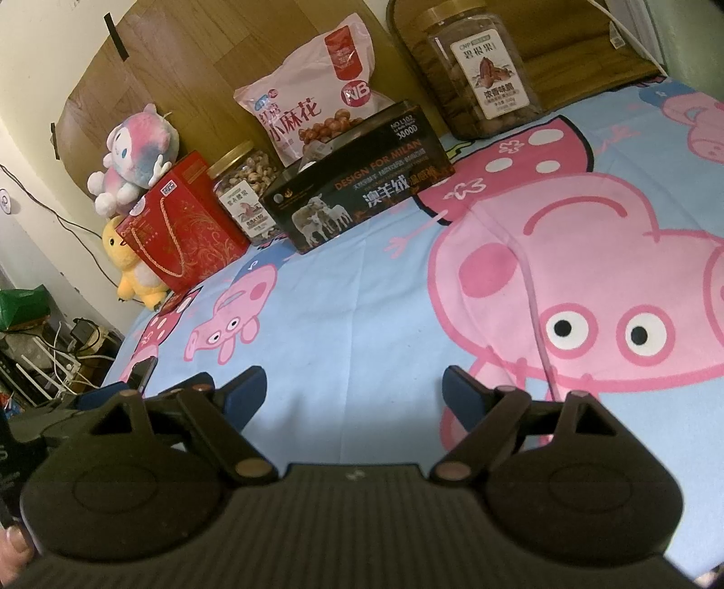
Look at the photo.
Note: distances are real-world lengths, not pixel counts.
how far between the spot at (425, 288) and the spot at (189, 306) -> Approx. 42.9 cm
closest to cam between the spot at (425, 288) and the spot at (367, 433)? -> The spot at (367, 433)
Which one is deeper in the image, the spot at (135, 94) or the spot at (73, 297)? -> The spot at (73, 297)
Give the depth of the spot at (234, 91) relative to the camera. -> Approx. 47.3 cm
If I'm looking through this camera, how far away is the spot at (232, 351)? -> Approx. 32.1 cm
